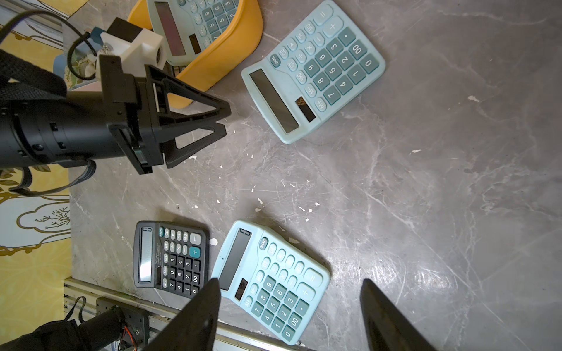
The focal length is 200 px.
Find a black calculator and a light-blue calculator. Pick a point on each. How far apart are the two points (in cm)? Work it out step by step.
Black calculator: pixel (170, 251), depth: about 36.4 cm
Light-blue calculator: pixel (272, 279), depth: about 27.6 cm
Difference in the image plane: about 19.3 cm
Depth difference = 36.4 - 27.6 = 8.8 cm
Total distance = sqrt(difference in the image plane^2 + depth difference^2) = sqrt(19.3^2 + 8.8^2) = 21.2 cm
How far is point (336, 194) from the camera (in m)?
0.262
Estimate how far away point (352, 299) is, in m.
0.254
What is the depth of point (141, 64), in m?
0.217
